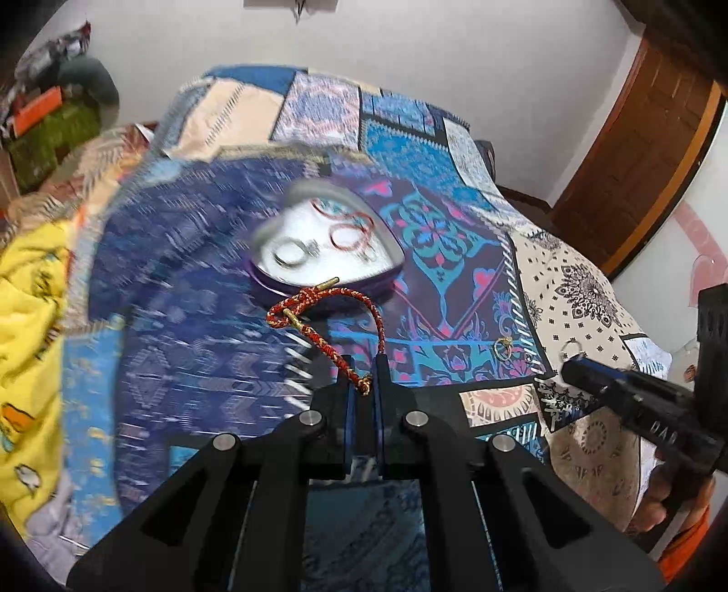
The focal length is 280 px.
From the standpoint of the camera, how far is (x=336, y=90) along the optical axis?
0.537m

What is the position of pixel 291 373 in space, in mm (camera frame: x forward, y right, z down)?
(147, -41, 44)

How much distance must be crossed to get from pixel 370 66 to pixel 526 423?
144.9 cm

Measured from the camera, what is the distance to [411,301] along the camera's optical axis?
0.682ft

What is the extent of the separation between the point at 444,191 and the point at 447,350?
1.140ft

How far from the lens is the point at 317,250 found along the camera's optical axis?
6.97 inches

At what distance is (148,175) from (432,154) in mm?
542

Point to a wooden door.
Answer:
(637, 150)

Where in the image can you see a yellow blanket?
[32,292]

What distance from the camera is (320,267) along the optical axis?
0.171 metres

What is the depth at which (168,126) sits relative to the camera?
33.0 centimetres

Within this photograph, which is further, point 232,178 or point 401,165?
point 401,165

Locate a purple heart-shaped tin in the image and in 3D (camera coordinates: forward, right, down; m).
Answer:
(391, 269), at (0.172, 0.016, -0.015)

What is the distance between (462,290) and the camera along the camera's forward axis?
0.741 feet

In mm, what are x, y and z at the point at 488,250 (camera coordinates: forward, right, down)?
(253, 121, -42)

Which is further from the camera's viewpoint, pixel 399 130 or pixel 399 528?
pixel 399 130

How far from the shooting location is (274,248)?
167 mm

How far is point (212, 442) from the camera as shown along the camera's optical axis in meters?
0.063

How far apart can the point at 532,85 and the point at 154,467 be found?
6.457 feet

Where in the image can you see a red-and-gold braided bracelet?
(319, 314)

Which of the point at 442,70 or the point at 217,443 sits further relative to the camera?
the point at 442,70
